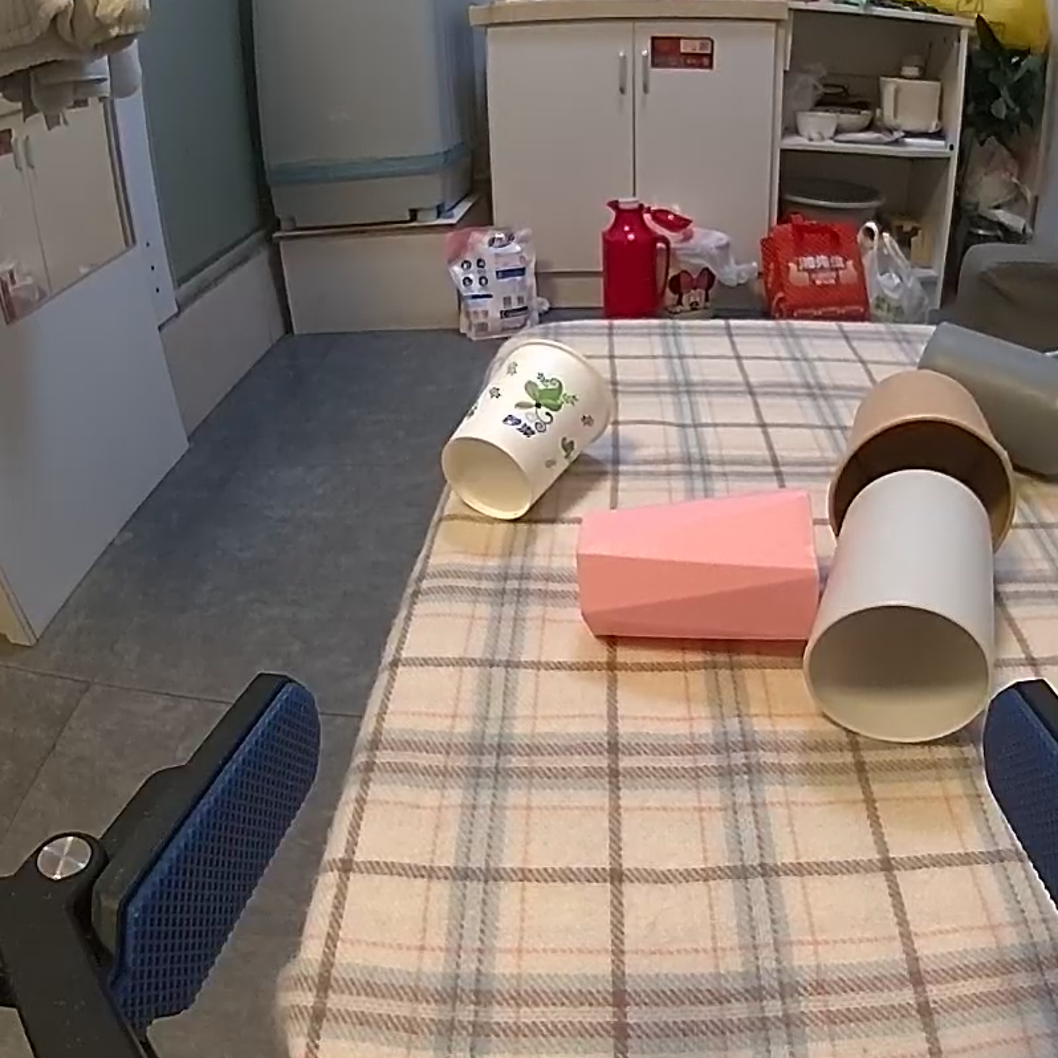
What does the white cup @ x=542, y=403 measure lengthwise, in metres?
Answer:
Roughly 0.099 m
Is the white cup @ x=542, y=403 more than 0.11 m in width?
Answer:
No
